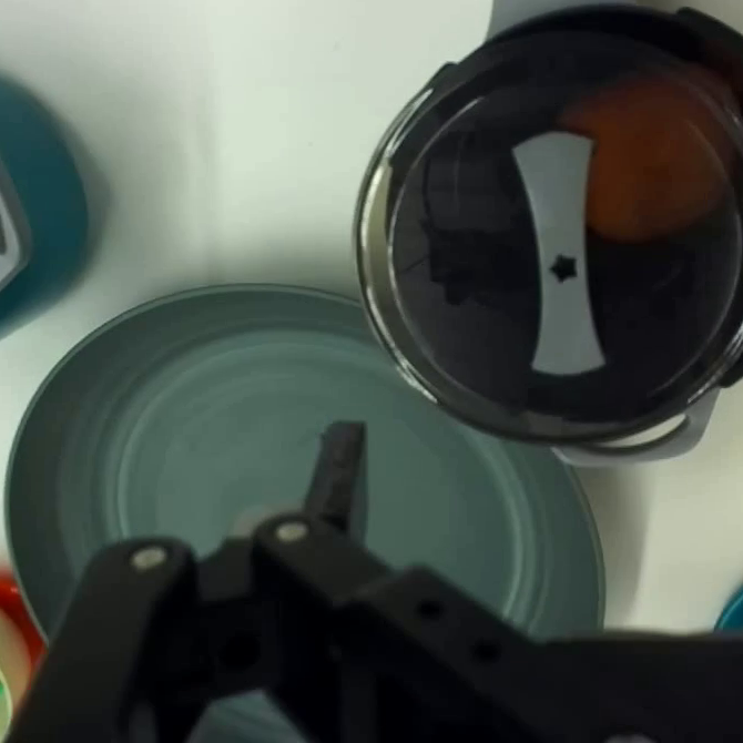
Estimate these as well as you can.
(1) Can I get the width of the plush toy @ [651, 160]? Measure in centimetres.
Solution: Approximately 3.6 centimetres.
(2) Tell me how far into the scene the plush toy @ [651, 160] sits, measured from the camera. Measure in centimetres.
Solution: 21.0 centimetres, roughly.
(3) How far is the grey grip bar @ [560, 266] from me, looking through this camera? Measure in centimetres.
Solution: About 21.6 centimetres.
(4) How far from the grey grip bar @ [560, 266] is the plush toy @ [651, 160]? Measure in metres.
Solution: I'd say 0.036 metres.
